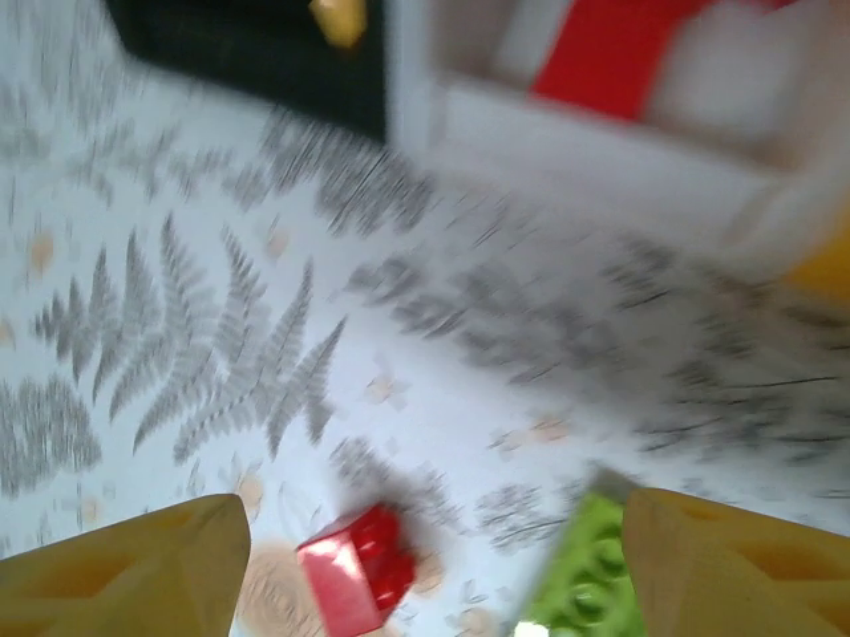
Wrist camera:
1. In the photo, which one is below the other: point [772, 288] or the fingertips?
the fingertips
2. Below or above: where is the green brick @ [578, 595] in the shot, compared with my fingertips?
below
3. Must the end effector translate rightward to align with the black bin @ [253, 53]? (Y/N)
N
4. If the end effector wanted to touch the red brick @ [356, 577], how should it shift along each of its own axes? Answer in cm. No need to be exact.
2 centimeters left, 7 centimeters down and 4 centimeters forward
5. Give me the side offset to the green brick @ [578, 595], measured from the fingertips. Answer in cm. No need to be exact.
5 centimeters right
